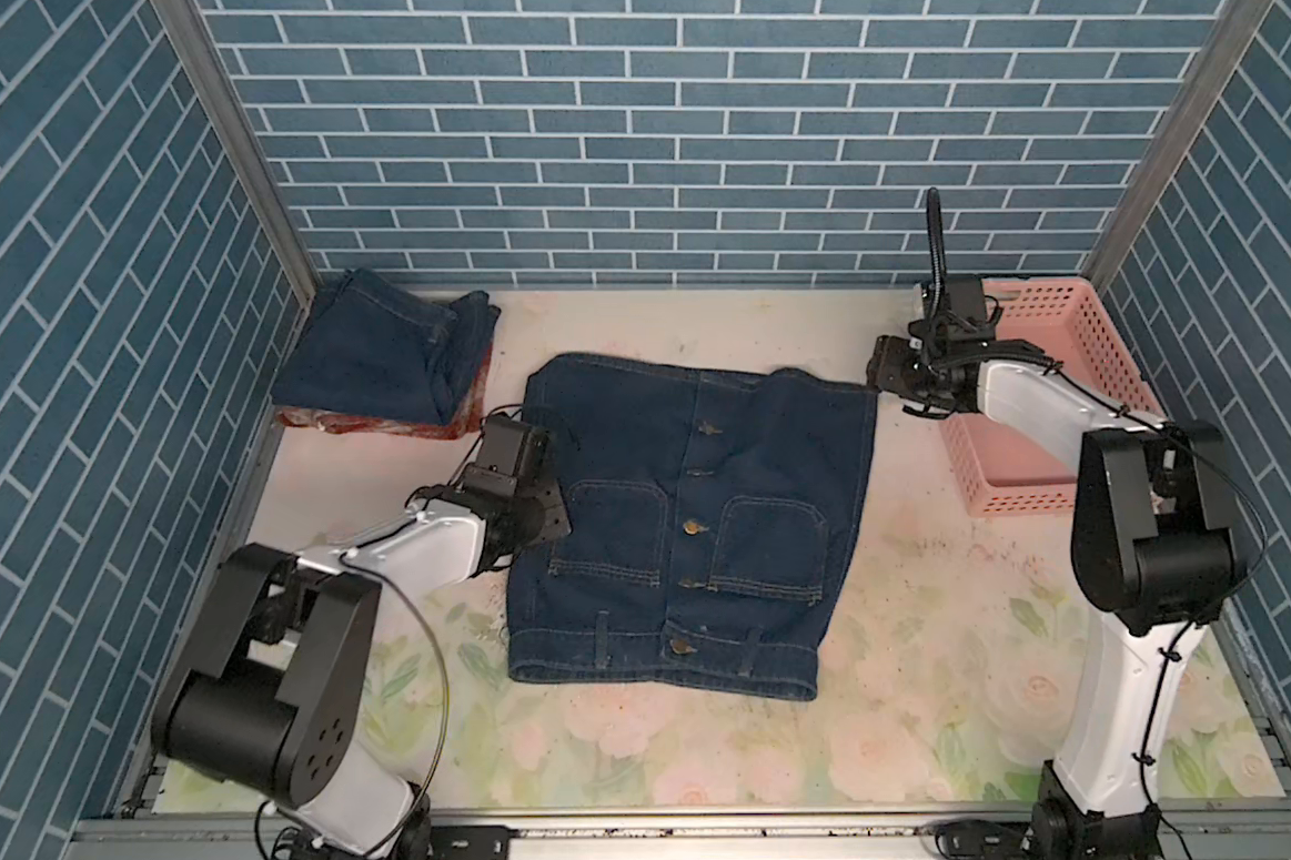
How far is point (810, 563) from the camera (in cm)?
94.6
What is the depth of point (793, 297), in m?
1.222
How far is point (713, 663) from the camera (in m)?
0.866
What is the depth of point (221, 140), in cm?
103.8
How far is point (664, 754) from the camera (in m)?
0.822
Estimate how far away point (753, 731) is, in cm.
83.7
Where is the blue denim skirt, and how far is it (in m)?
(369, 347), 1.060 m
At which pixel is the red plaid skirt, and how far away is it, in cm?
(450, 430), 105.1 cm
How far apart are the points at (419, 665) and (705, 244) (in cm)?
68.7
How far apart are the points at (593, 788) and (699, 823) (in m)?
0.108
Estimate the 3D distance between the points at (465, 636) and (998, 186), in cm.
90.7
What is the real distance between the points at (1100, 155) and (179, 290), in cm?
118.0
